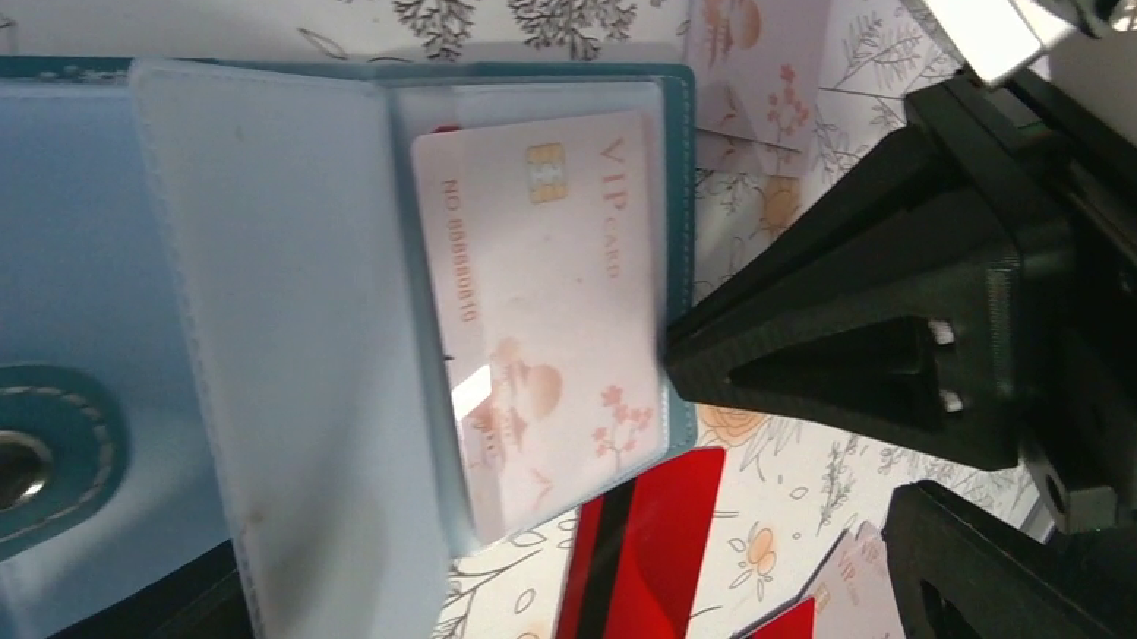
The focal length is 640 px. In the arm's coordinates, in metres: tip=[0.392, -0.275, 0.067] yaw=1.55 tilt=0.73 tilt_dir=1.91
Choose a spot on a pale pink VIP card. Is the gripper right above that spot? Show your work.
Pale pink VIP card: at (531, 186)
Going straight down, the gripper lands at: (494, 424)
Error right in the image ≈ 0.010 m
Error up in the image ≈ 0.047 m
Image right, in the arm's axes = (cos(yaw), sin(yaw)) = (cos(1.55), sin(1.55)) = (0.021, 1.000)
Image up, in the arm's axes = (-sin(yaw), cos(yaw)) = (-1.000, 0.021)
Move = error right × image right + error up × image up = 0.010 × (0.021, 1.000) + 0.047 × (-1.000, 0.021) = (-0.047, 0.011) m
Goal = tip + move = (0.392, -0.275) + (-0.047, 0.011) = (0.345, -0.264) m
Distance to move = √((-0.047)² + 0.011²) = 0.048 m
Lined up (within 0.02 m)? 0.048 ≥ 0.02, so no
